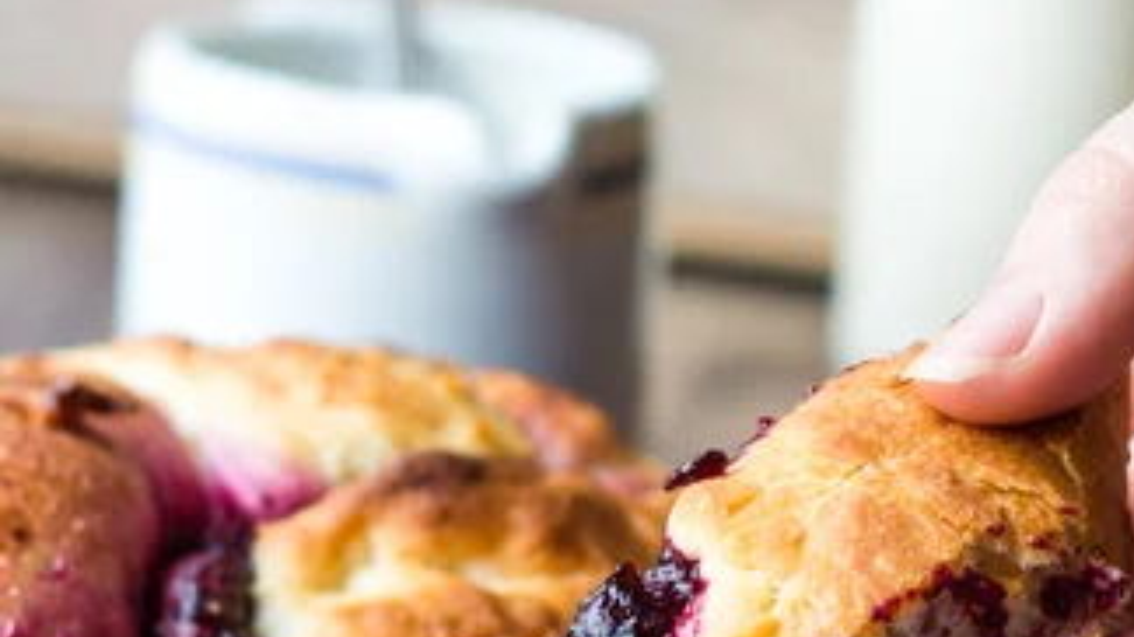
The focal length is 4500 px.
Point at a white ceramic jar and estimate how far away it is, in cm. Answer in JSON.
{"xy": [397, 190], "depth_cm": 73.7}
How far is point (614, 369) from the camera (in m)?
0.77
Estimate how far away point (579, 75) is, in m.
0.81
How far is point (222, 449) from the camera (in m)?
0.59
